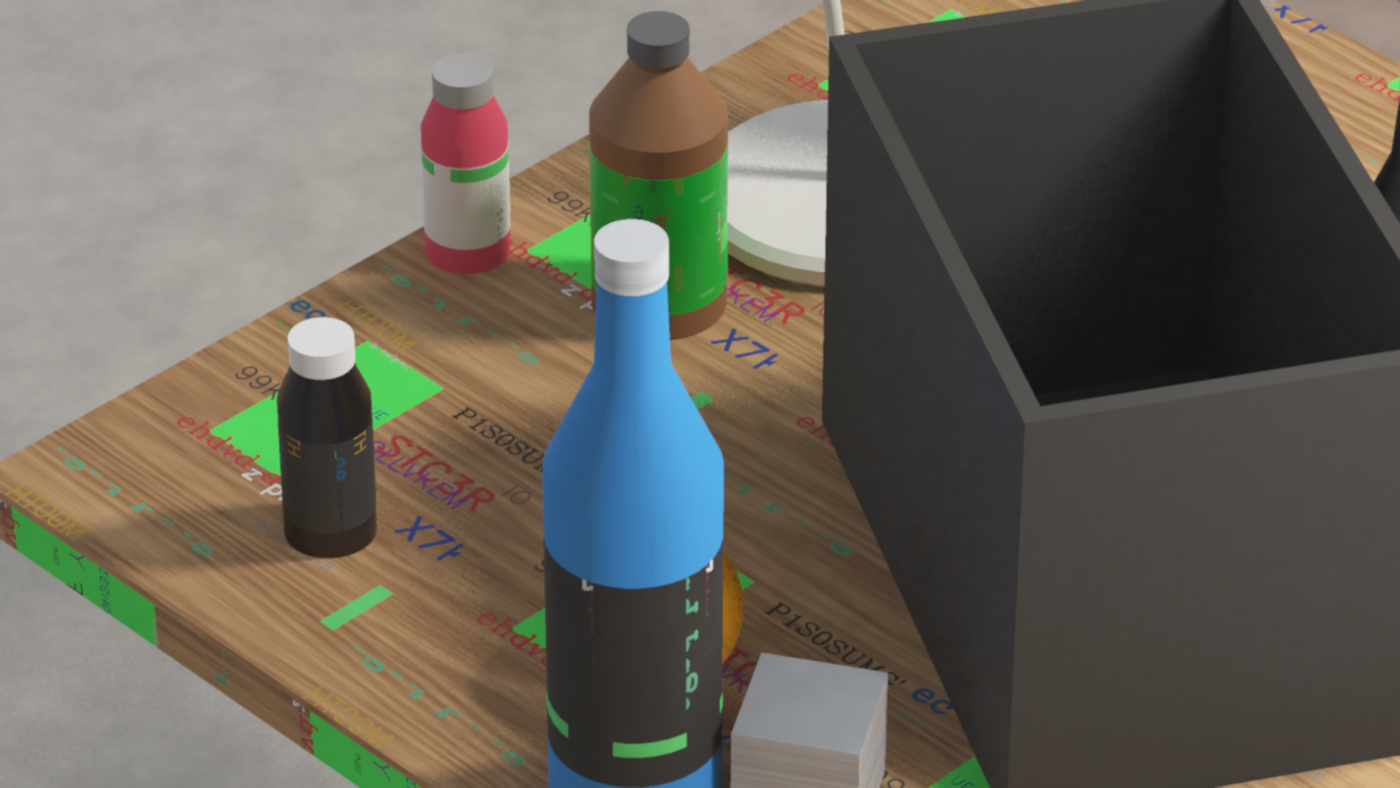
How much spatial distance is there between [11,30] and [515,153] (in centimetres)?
43.0

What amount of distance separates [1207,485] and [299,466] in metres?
0.447

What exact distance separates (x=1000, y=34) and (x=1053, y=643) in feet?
1.045

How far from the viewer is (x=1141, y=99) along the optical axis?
100.25 inches

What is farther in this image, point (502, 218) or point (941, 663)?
point (502, 218)

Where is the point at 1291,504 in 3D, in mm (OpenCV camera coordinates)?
(251, 47, 2324)

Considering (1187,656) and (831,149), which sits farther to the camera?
(831,149)

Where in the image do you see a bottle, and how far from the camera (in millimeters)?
[326,443], 2499 millimeters

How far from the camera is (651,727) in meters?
2.331

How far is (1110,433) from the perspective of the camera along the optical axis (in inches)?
89.56

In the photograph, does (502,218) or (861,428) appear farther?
(502,218)

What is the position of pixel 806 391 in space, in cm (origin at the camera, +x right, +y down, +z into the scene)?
(5.1, -0.1, 264.3)

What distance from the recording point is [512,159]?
4111mm

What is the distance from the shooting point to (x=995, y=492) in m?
2.324

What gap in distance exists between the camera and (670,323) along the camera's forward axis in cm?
266.9

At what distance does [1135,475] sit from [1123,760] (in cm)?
15.8

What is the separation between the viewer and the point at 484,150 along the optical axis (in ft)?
8.786

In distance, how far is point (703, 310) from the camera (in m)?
2.674
